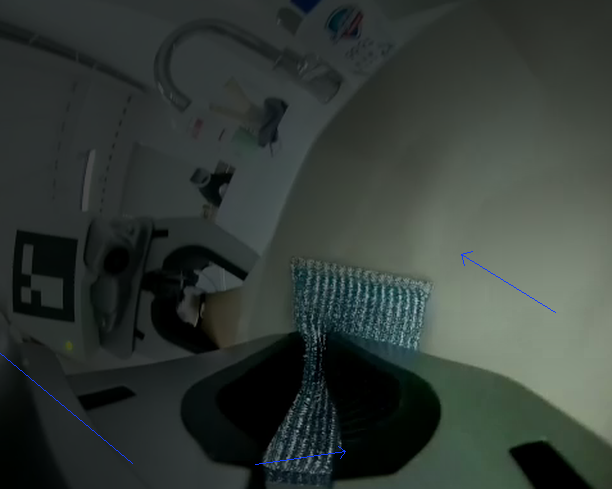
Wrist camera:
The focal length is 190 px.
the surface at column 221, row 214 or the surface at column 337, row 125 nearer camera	the surface at column 337, row 125
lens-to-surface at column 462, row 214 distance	9.5 cm
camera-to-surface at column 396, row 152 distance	9.8 cm
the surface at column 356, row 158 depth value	10.2 cm
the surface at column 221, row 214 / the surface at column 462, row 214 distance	78.3 cm
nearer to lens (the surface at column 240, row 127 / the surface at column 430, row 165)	the surface at column 430, row 165
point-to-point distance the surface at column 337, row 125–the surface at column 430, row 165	5.9 cm
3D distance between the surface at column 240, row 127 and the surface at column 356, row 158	65.7 cm
